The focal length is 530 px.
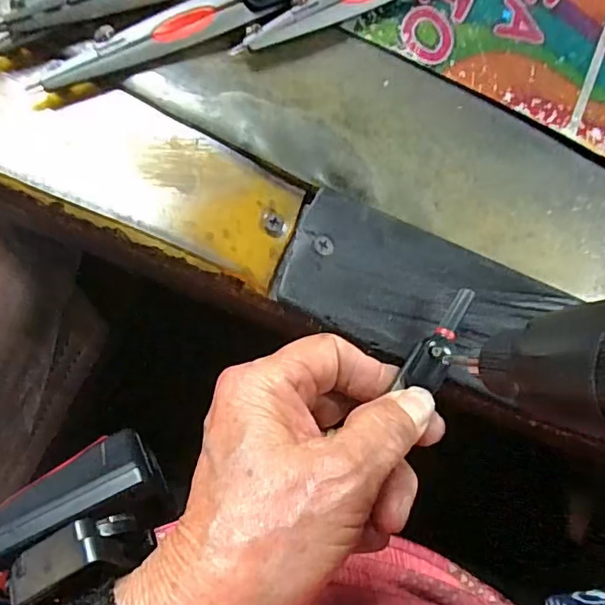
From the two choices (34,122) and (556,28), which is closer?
(34,122)

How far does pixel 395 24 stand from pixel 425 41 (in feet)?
0.047

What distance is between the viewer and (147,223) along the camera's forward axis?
0.649ft

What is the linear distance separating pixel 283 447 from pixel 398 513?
2.09 inches

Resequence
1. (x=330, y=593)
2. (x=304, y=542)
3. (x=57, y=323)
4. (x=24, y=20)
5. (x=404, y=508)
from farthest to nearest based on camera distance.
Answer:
(x=57, y=323), (x=330, y=593), (x=24, y=20), (x=404, y=508), (x=304, y=542)

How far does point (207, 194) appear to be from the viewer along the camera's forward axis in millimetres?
211

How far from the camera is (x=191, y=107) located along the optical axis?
0.215m

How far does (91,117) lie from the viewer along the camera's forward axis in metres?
0.211

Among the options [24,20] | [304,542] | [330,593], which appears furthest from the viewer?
[330,593]

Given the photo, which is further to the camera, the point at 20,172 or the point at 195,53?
the point at 195,53

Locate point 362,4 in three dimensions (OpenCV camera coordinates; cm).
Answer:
(2.2, -11.7, 24.0)

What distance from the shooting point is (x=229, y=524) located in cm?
13.5

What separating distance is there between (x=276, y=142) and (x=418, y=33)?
0.082 m

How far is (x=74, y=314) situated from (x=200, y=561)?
1.059 ft

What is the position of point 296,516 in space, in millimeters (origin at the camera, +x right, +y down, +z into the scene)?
(-2, 60, 138)

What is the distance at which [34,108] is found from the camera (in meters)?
0.206

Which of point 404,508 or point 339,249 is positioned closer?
point 404,508

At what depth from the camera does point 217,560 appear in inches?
5.10

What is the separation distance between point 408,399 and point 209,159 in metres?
0.119

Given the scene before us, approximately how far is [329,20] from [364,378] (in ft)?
0.477

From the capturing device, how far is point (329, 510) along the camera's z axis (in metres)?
0.141

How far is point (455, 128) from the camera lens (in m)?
0.246

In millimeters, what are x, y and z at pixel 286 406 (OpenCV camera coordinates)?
(-6, 35, 168)
